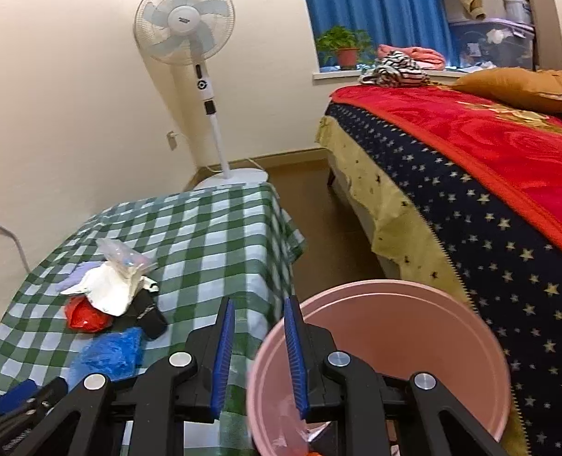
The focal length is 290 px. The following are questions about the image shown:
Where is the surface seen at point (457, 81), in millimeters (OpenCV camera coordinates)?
(605, -494, 734)

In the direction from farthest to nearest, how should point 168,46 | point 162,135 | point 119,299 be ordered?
1. point 162,135
2. point 168,46
3. point 119,299

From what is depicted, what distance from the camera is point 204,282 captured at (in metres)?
0.336

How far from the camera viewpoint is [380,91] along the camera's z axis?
28.04 inches

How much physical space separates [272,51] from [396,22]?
120.0 cm

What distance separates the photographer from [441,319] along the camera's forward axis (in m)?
0.277

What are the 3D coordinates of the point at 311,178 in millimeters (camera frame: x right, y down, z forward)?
(157, -256, 1448)

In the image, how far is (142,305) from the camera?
284 mm

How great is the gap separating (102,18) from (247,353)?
3.713ft

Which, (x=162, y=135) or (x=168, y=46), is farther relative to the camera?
(x=162, y=135)

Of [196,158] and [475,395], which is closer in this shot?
[475,395]

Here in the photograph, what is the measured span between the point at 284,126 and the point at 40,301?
1425 mm

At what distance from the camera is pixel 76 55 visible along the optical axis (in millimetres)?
555

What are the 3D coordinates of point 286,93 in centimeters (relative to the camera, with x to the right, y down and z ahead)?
(4.1, -72.2, 141.8)

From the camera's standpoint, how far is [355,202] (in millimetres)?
773

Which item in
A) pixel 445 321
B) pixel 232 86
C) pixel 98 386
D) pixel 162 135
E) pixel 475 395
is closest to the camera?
pixel 98 386

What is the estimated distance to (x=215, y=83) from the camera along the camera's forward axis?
1.346 meters

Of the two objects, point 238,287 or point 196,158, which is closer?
point 238,287

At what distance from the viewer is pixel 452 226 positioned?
0.938ft

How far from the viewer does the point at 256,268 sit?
0.345m

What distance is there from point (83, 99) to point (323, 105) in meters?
1.209

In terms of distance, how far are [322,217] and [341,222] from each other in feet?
0.278

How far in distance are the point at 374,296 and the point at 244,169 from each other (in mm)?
1320
